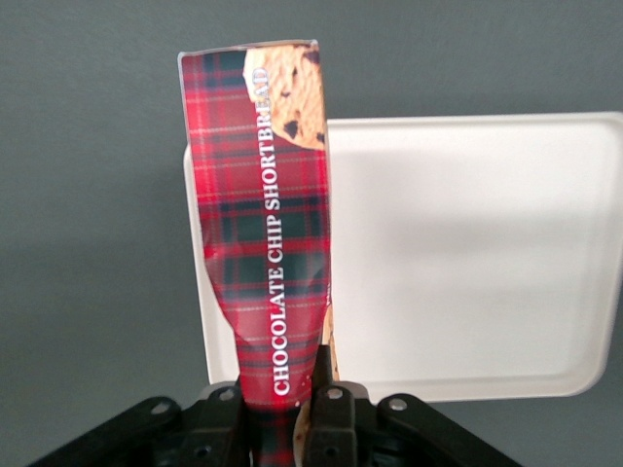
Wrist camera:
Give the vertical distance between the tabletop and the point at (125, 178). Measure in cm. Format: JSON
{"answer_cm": 0.0}
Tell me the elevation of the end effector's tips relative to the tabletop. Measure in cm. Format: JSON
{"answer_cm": 17.9}
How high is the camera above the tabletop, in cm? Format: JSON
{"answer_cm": 32.4}
